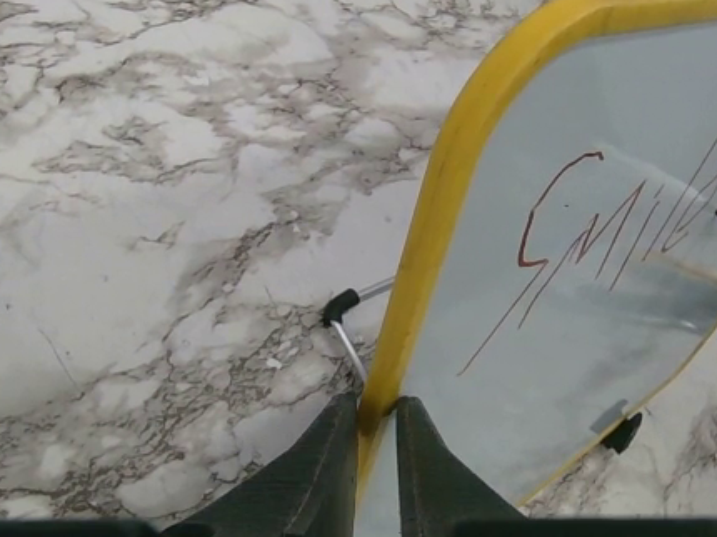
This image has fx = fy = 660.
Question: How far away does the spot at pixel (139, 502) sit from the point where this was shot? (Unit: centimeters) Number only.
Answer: 28.8

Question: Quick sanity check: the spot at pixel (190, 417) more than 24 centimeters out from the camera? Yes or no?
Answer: Yes

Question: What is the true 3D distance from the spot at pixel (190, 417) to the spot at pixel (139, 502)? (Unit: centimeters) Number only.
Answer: 4.5

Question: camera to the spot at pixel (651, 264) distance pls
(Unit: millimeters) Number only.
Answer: 213

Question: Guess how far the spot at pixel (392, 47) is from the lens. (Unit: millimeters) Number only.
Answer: 502

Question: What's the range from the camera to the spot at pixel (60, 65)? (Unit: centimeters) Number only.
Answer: 37.2

